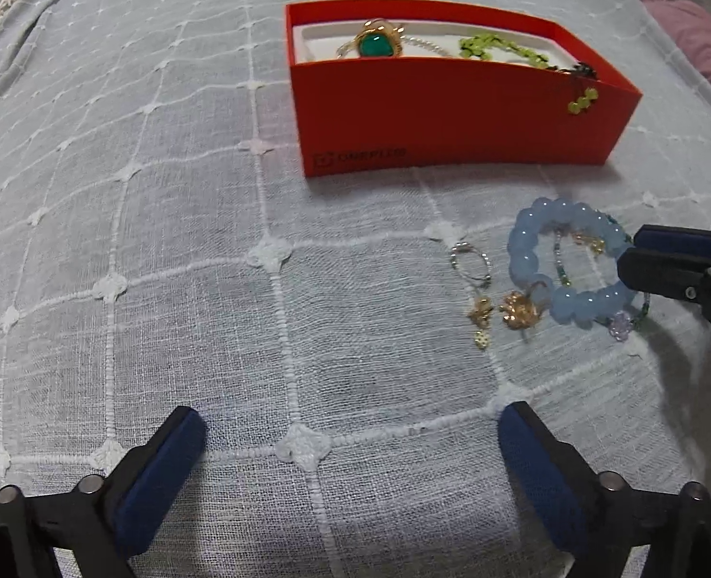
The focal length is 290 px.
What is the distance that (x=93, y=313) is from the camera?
0.112 m

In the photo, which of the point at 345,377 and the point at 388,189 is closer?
the point at 345,377

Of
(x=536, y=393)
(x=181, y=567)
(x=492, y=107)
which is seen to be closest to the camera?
(x=181, y=567)

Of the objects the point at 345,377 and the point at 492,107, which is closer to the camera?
the point at 345,377

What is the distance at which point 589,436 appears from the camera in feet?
0.312

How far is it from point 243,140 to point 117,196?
0.237 feet

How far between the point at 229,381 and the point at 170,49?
12.49 inches

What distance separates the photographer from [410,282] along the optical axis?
0.405 ft

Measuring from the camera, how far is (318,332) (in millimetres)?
113

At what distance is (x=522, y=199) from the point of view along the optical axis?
0.484 feet

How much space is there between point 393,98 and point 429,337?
9.2cm

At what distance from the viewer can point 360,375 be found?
106mm

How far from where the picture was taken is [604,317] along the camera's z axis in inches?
4.66

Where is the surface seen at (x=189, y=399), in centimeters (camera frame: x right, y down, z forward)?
(-5.4, 3.6, 10.0)

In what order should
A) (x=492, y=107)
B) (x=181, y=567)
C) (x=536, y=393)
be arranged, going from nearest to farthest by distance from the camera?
1. (x=181, y=567)
2. (x=536, y=393)
3. (x=492, y=107)

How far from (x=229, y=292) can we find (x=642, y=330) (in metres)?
0.174

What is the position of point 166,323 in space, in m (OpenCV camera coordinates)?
(-0.068, 0.012, 0.112)

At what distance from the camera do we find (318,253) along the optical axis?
0.421 feet

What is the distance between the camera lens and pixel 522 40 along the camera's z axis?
0.156 meters

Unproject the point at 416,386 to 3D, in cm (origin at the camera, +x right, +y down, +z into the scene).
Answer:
(1.9, 3.0, 10.5)

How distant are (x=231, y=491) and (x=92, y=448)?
0.056 meters

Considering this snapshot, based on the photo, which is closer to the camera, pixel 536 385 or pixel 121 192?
pixel 536 385

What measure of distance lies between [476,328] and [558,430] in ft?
0.155
